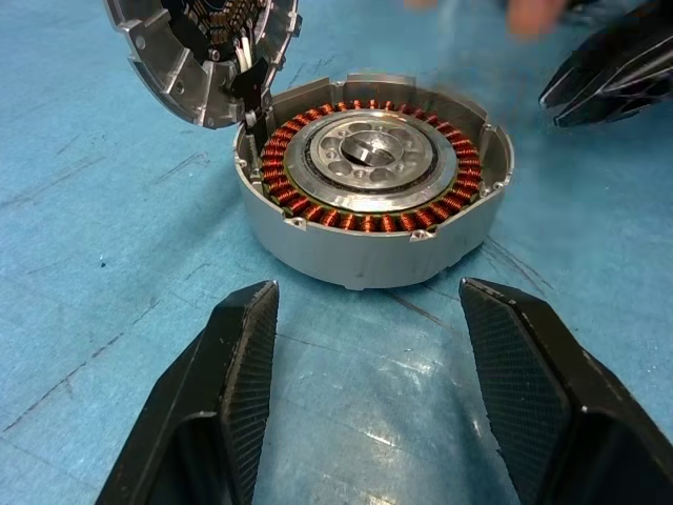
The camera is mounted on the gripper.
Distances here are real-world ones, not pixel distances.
Straight-line distance, point <598, 86> to point <532, 438>: 5.5 inches.
Point <29, 99> lies at a distance from point <47, 133> of about 1.6 inches.
Along the optical axis, point <383, 93> is offset behind point <532, 438> by 3.4 inches.
Taking depth into account, point <654, 64> and point <111, 169> are 8.0 inches apart.
The distance between the camera and point <111, 169> comes out to 6.5 inches.
The z-distance from the camera to point <47, 133> is 7.3 inches.
Point <654, 64> lies at roughly 5.5 inches from the camera.
